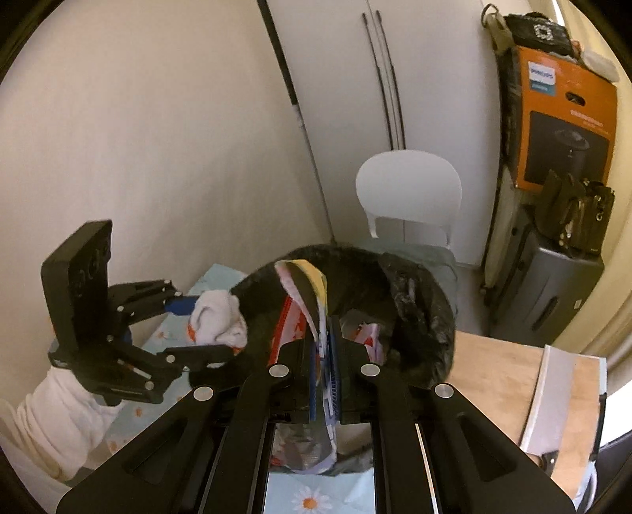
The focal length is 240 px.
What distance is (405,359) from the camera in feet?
1.010

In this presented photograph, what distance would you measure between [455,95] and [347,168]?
710mm

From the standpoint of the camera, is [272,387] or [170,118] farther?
[170,118]

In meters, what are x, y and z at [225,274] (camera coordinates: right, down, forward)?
(-0.238, 0.031, 0.617)

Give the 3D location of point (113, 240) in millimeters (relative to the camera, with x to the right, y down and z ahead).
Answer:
(-484, -55, 434)

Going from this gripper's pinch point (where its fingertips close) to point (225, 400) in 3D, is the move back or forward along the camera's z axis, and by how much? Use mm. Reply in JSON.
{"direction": "back", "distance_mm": 60}

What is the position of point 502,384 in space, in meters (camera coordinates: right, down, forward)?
(0.269, 0.175, 0.238)

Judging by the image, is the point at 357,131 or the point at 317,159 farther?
the point at 317,159

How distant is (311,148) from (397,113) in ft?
1.755

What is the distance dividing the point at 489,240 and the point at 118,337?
1.479 meters

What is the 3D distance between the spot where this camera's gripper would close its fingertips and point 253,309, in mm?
197

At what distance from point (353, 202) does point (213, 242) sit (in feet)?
3.114

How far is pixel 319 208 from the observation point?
4.841 ft

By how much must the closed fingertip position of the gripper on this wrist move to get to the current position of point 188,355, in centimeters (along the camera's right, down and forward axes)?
(-9.4, 3.1, 2.3)

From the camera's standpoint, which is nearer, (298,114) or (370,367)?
(370,367)

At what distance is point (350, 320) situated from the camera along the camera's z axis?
1.067 ft

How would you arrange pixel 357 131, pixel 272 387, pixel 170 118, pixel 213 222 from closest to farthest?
1. pixel 272 387
2. pixel 170 118
3. pixel 213 222
4. pixel 357 131

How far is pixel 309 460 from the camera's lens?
3.41 inches

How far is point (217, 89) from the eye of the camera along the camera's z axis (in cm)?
58.3

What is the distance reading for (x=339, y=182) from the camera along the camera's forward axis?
135.7cm

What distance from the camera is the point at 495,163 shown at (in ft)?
2.660

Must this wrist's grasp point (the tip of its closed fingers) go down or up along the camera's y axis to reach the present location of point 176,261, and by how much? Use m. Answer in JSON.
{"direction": "up", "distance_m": 0.040}

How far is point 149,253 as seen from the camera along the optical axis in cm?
52.4

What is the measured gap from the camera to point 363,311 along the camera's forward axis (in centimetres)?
33.3

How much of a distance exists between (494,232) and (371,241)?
70.2cm

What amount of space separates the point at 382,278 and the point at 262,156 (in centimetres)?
71.1

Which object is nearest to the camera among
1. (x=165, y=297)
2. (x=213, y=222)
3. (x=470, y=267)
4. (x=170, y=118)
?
(x=165, y=297)
